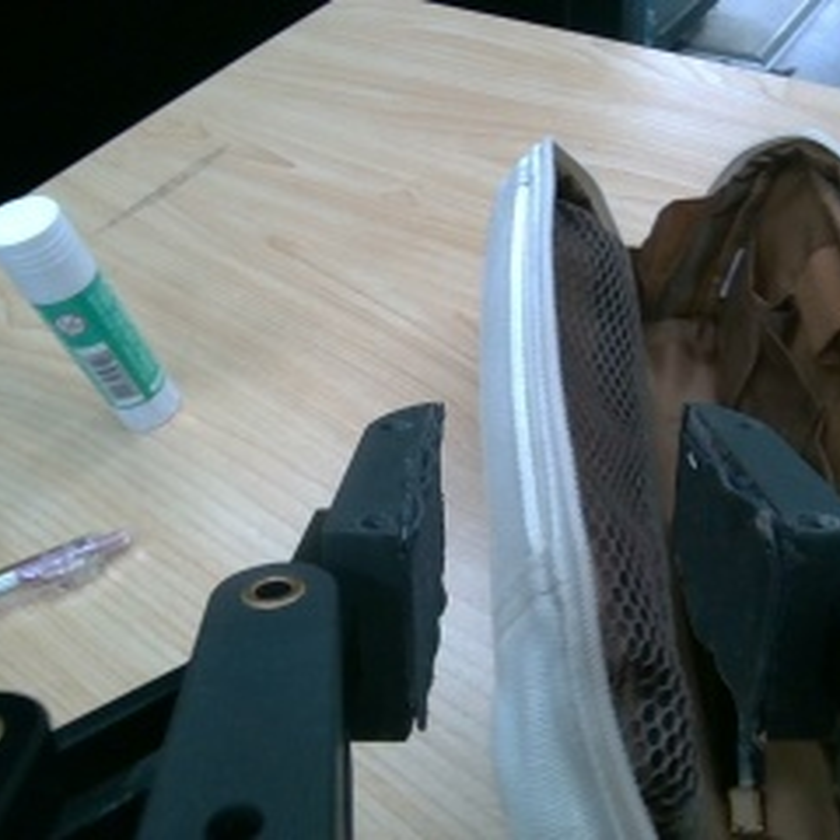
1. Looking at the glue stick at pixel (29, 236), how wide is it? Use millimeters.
23 millimeters
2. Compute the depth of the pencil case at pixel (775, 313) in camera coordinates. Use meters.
0.227 meters
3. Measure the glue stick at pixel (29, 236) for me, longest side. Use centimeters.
9.7 centimeters
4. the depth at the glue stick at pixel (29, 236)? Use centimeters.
23.7 centimeters
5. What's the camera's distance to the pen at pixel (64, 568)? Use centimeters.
26.4 centimeters
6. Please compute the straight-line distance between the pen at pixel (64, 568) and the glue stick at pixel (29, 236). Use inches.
4.4 inches
